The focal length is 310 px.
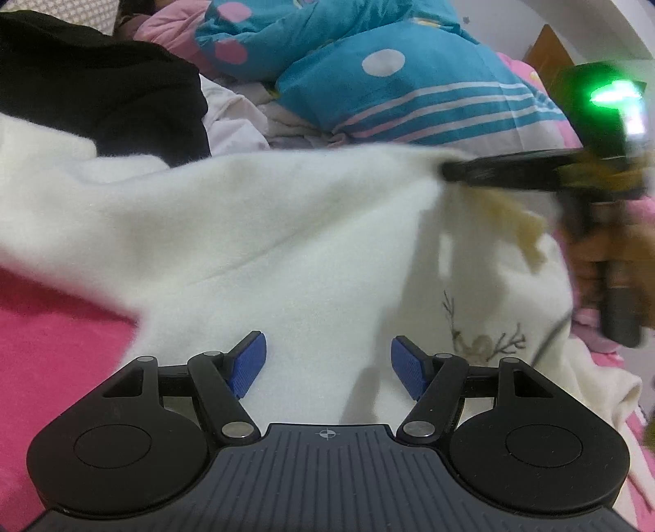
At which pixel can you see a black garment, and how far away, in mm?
(102, 86), 171 mm

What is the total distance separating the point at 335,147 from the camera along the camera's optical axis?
1.395 feet

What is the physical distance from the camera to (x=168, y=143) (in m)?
0.24

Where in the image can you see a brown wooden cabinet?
[547,45]

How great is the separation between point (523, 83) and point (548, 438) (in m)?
0.43

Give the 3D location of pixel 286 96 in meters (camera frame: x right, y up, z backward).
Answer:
(-0.066, 0.272, -0.423)

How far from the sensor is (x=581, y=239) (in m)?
0.17

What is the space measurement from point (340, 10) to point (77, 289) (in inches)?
19.84

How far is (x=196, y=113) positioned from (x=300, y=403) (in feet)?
0.95

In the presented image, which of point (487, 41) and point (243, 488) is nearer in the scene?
point (243, 488)

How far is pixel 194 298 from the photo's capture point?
0.461ft

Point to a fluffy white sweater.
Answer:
(262, 229)

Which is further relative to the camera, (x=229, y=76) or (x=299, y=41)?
(x=229, y=76)

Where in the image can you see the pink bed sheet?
[53, 323]

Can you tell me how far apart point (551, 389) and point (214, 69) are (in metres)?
0.56

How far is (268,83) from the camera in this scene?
17.59 inches

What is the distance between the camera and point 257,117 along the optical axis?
1.180ft

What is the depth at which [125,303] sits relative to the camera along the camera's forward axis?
0.12 meters

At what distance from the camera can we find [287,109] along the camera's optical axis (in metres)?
0.44

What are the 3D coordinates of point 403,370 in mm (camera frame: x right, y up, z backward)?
(32, -42, -123)

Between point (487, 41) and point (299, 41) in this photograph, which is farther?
point (487, 41)
